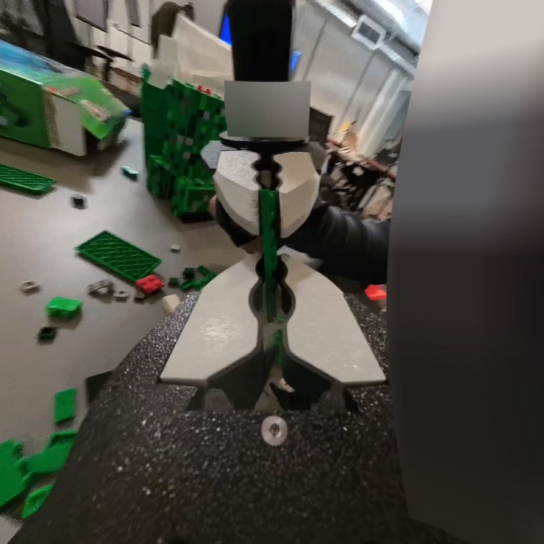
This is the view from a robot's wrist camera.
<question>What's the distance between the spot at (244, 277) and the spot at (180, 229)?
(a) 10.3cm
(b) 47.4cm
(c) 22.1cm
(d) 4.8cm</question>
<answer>c</answer>
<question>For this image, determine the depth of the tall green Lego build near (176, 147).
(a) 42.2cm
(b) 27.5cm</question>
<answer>b</answer>
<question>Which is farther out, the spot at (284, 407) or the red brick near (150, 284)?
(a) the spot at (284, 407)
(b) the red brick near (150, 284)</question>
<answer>b</answer>
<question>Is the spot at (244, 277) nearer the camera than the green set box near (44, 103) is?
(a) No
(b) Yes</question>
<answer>b</answer>
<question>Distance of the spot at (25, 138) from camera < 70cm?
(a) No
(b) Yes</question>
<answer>b</answer>
